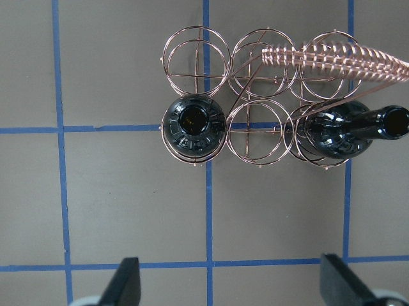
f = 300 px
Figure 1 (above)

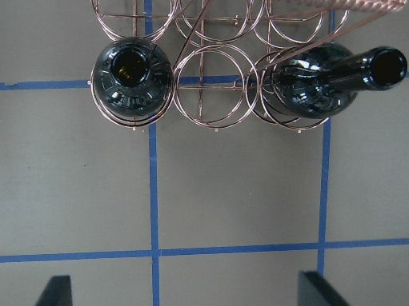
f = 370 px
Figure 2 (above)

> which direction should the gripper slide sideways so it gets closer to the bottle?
right
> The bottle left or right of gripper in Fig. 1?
right
